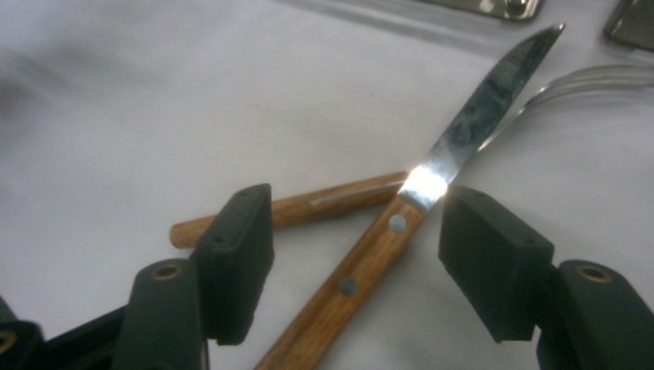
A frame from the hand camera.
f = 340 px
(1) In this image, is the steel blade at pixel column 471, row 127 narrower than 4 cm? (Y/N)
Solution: Y
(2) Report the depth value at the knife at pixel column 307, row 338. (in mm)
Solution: 108 mm, roughly.
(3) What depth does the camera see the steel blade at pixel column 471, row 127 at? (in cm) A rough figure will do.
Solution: Its depth is about 13 cm.
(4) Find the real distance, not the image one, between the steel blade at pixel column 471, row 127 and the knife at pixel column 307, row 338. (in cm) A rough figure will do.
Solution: I get 10 cm.
